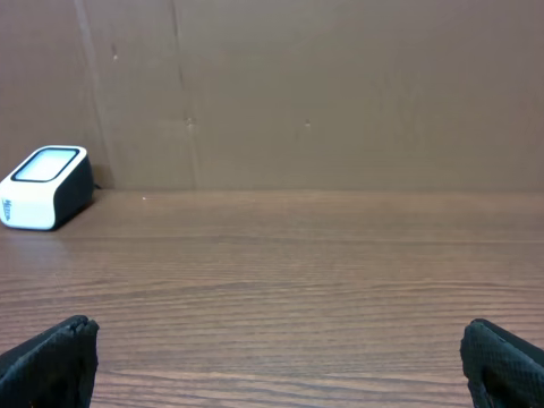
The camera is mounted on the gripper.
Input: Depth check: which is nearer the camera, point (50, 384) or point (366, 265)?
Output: point (50, 384)
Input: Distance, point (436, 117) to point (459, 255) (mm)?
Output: 240
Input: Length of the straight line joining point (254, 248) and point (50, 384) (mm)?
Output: 396
